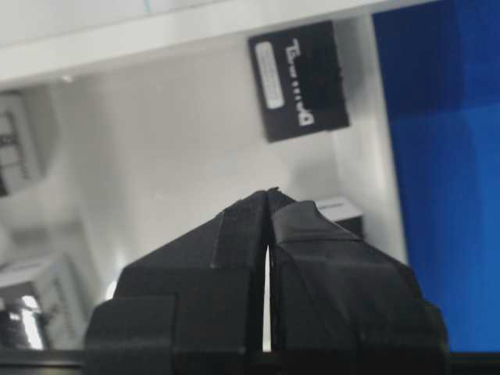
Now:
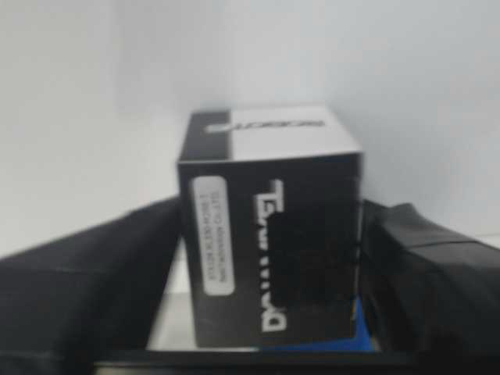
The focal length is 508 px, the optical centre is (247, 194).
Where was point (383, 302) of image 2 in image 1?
on the gripper
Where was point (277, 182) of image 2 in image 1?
moved
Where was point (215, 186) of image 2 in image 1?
moved
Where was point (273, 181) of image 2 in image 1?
moved
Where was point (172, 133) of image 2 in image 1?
out of view
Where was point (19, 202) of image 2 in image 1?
out of view
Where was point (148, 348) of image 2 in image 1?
on the gripper
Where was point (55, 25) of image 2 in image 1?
out of view
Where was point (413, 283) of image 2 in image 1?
on the gripper
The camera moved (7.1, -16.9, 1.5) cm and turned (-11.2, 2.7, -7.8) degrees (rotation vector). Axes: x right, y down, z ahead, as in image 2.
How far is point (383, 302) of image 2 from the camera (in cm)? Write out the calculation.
Match in image 1: it moves with the camera, so can't triangulate
Estimated depth ≈ 12.3 cm
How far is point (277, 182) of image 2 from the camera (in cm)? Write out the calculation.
Match in image 1: it moved, so can't triangulate
Estimated depth ≈ 12.7 cm
